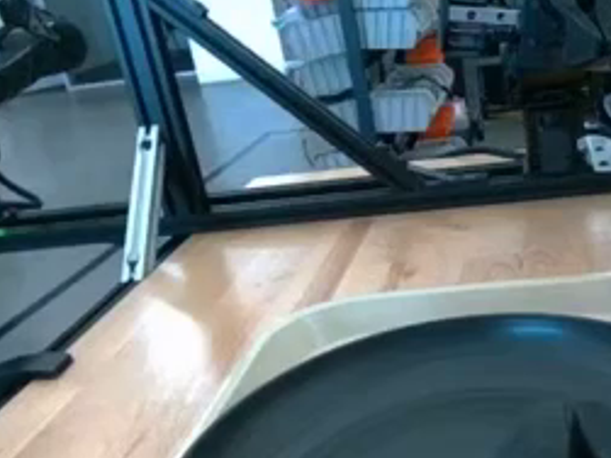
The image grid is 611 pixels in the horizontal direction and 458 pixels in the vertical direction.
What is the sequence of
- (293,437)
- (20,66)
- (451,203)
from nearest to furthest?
(293,437) → (451,203) → (20,66)

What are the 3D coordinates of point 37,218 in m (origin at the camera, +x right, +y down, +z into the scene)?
(-0.265, -0.008, 0.890)

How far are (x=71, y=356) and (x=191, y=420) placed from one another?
0.152 metres

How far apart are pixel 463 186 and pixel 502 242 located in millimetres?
113

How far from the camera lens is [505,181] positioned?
0.724m

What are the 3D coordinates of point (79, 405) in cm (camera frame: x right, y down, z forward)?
(-13.4, 10.9, 51.3)

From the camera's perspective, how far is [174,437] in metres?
0.450

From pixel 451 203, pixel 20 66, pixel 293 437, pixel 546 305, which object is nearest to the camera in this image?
pixel 293 437

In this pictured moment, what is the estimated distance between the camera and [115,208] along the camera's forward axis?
853mm

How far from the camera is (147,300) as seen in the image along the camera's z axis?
66.8 centimetres

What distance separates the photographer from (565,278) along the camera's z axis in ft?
1.626

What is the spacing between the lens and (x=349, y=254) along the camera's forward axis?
0.674 metres

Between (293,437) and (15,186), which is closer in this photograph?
(293,437)

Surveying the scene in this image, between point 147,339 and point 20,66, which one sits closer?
point 147,339

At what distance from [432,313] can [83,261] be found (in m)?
0.436

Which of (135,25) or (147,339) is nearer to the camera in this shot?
(147,339)

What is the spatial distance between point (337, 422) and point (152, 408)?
0.153 metres

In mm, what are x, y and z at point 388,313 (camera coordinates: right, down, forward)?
(56, 56, 524)

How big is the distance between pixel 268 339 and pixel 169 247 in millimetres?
328

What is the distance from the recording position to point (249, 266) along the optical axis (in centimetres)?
69.7

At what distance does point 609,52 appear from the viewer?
492 millimetres

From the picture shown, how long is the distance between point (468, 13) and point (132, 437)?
34.7 cm

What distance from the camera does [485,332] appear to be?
0.405 metres
